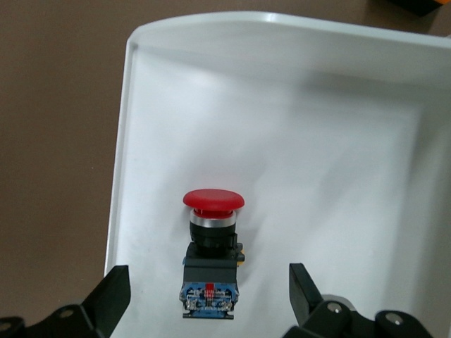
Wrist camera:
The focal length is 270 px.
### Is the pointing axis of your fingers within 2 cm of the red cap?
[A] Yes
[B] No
B

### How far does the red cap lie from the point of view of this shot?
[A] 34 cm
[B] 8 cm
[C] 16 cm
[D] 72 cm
C

